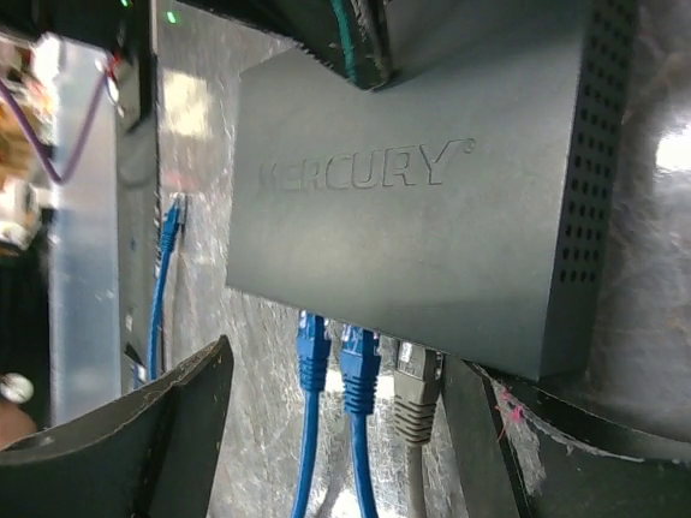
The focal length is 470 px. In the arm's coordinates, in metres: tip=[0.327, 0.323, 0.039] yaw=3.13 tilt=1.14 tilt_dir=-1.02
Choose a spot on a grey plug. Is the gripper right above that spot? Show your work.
Grey plug: at (415, 394)
Spot straight below the gripper: (359, 352)
Error right in the image ≈ 0.020 m
Error up in the image ≈ -0.011 m
Image right, in the arm's axes = (cos(yaw), sin(yaw)) = (cos(3.13), sin(3.13)) = (-1.000, 0.012)
Image up, in the arm's axes = (-sin(yaw), cos(yaw)) = (-0.012, -1.000)
Move = error right × image right + error up × image up = 0.020 × (-1.000, 0.012) + (-0.011) × (-0.012, -1.000) = (-0.020, 0.011) m
New position = tip + move = (0.327, 0.323) + (-0.020, 0.011) = (0.307, 0.334) m
Length of the move = √((-0.020)² + 0.011²) = 0.023 m
Lined up (within 0.02 m)? 0.023 ≥ 0.02, so no
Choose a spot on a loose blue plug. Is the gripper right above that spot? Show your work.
Loose blue plug: at (173, 222)
Spot straight below the gripper: (359, 352)
Error right in the image ≈ -0.217 m
Error up in the image ≈ 0.071 m
Image right, in the arm's axes = (cos(yaw), sin(yaw)) = (cos(3.13), sin(3.13)) = (-1.000, 0.012)
Image up, in the arm's axes = (-sin(yaw), cos(yaw)) = (-0.012, -1.000)
Move = error right × image right + error up × image up = -0.217 × (-1.000, 0.012) + 0.071 × (-0.012, -1.000) = (0.216, -0.074) m
New position = tip + move = (0.327, 0.323) + (0.216, -0.074) = (0.543, 0.249) m
Length of the move = √(0.216² + (-0.074)²) = 0.228 m
Lined up (within 0.02 m)? 0.228 ≥ 0.02, so no
